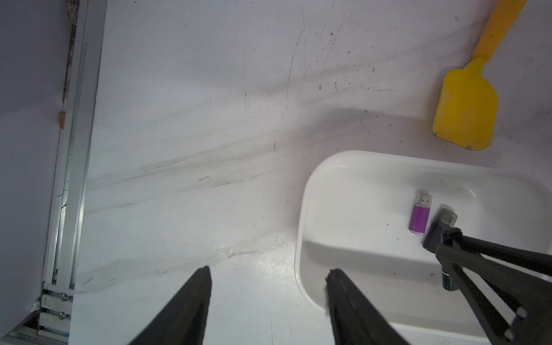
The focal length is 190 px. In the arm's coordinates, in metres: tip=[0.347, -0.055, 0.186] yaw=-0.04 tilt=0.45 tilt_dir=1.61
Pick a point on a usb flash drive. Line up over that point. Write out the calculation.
Usb flash drive: pixel (420, 213)
Going straight down, the gripper lands at: (276, 207)
Error right in the image ~ 0.181 m
Error up in the image ~ -0.005 m
Image right, in the arm's axes = (cos(yaw), sin(yaw)) = (cos(-0.04), sin(-0.04)) = (0.999, -0.040)
Image up, in the arm's axes = (-sin(yaw), cos(yaw)) = (0.040, 0.999)
Move = error right * image right + error up * image up = 0.181 * (0.999, -0.040) + (-0.005) * (0.040, 0.999) = (0.181, -0.012) m
New position = tip + move = (0.347, -0.055) + (0.181, -0.012) = (0.528, -0.067) m
Length of the move = sqrt(0.181**2 + (-0.012)**2) = 0.181 m
Lined up before moving (within 0.02 m)? 0.181 >= 0.02, so no
